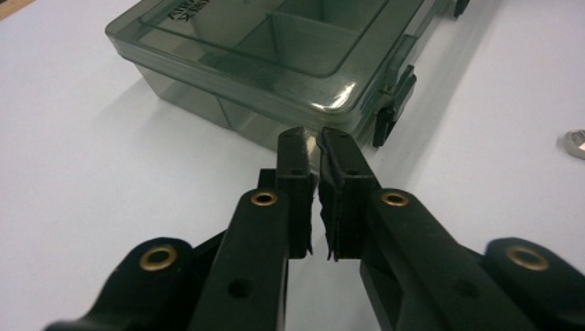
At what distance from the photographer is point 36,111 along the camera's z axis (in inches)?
7.55

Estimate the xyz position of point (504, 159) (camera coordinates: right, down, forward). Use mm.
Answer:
(96, -3, 135)

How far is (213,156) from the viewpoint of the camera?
155 mm

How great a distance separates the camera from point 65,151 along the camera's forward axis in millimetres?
169

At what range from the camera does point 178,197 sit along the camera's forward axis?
0.470 ft

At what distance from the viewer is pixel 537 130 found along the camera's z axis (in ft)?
0.463

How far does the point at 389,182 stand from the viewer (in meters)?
0.135

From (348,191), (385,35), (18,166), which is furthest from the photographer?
(18,166)

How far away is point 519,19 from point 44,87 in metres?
0.317

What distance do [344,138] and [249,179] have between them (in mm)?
66

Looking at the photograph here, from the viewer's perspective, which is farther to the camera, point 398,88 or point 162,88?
point 162,88

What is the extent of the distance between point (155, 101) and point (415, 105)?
0.152 meters

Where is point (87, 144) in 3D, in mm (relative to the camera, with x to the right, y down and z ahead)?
(-117, -12, 170)

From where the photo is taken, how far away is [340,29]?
128 millimetres

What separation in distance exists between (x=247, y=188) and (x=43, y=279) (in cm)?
9.5

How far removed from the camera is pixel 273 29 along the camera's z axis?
5.40 inches

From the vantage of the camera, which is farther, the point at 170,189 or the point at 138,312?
the point at 170,189
